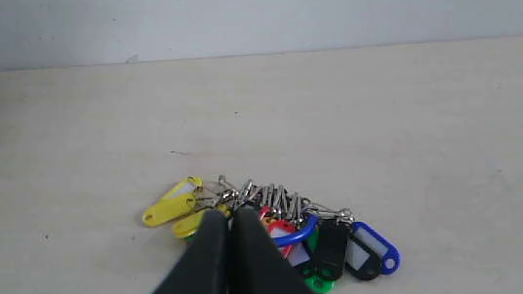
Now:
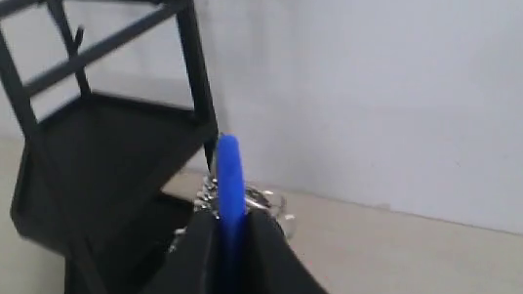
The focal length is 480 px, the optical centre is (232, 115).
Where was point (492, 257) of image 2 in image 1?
[218, 70]
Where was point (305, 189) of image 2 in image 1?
[59, 61]
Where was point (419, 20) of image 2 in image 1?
out of view
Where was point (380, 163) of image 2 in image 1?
[118, 11]
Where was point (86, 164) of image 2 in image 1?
out of view
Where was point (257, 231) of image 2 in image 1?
on the gripper
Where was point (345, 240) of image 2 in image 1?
[98, 87]
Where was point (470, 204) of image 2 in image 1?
[197, 34]
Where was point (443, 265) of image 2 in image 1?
[180, 82]
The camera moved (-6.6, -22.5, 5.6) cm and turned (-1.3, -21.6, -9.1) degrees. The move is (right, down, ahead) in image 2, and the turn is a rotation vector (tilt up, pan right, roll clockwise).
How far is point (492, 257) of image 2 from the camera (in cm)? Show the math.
Match in image 1: (218, 70)
Lens distortion: small
Corrected for the turn = (218, 70) rotated by (1.3, 21.6, 9.1) degrees = (414, 69)
Parallax in y = 69 − 257 = -188 px
Pixels from centre = 69 − 115 = -46 px
Depth = (focal length × move down − pixels from centre × move ahead) ÷ parallax = (480 × (-22.5) − (-46) × 5.6) ÷ (-188) = (-10800 − (-257.6)) ÷ (-188) = -10542.4 ÷ (-188) = 56.1 cm
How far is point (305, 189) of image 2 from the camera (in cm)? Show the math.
Match in image 1: (59, 61)
Lens distortion: small
Corrected for the turn = (59, 61) rotated by (1.3, 21.6, 9.1) degrees = (257, 42)
Parallax in y = 42 − 189 = -147 px
Pixels from centre = 42 − 115 = -73 px
Depth = (focal length × move down − pixels from centre × move ahead) ÷ parallax = (480 × (-22.5) − (-73) × 5.6) ÷ (-147) = (-10800 − (-408.8)) ÷ (-147) = -10391.2 ÷ (-147) = 70.7 cm
